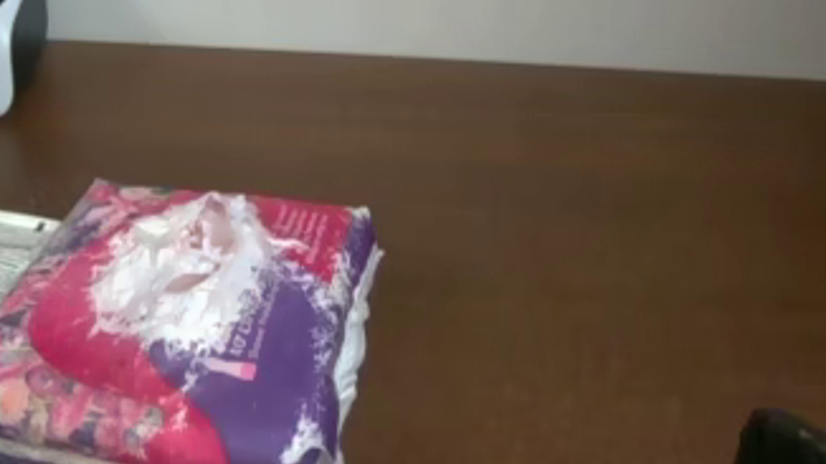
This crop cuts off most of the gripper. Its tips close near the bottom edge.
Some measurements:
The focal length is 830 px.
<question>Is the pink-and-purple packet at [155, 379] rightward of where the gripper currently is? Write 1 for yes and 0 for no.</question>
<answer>0</answer>
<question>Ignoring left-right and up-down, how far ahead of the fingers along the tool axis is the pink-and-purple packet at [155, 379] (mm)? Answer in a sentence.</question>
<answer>The fingertips would draw even with the pink-and-purple packet at [155, 379] after a forward move of 132 millimeters.</answer>
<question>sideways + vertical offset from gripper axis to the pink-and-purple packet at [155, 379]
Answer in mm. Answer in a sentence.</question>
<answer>In the gripper's own frame, pointing the fingers straight at the pink-and-purple packet at [155, 379] calls for a shift of 47 millimeters to the left and 100 millimeters down.</answer>
